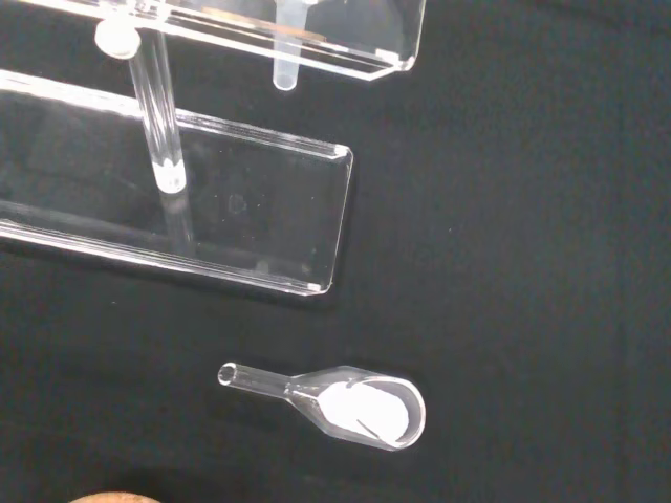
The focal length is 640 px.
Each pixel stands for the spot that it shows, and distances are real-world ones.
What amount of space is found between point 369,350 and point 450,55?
21.7cm

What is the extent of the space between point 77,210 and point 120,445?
130mm

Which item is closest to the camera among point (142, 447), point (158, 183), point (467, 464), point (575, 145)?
point (142, 447)

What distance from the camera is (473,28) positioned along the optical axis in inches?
17.76

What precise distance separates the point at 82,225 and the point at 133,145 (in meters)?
0.057

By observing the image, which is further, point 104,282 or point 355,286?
point 355,286

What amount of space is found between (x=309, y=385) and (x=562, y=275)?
0.171 metres

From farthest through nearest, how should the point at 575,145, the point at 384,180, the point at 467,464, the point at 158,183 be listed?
the point at 575,145 > the point at 384,180 > the point at 158,183 > the point at 467,464

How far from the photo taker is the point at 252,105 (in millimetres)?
399

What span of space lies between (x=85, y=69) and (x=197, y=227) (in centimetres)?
12.4

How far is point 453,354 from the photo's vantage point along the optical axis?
35.8 centimetres

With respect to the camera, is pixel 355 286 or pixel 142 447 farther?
pixel 355 286

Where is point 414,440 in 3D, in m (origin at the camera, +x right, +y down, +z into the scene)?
(0.038, 0.094, 0.320)

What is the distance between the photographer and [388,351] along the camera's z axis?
35.2 cm

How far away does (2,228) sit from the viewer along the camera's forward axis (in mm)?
344

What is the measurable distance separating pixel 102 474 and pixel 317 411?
0.106m

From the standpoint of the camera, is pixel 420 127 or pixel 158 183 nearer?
pixel 158 183

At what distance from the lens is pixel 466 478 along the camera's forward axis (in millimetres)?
333

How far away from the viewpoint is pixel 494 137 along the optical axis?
419 mm

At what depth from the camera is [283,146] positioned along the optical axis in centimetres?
39.0

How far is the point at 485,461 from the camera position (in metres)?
0.338

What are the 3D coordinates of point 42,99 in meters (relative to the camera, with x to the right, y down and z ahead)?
(-0.172, -0.090, 0.376)

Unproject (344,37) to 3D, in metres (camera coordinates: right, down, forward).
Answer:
(0.002, -0.066, 0.196)
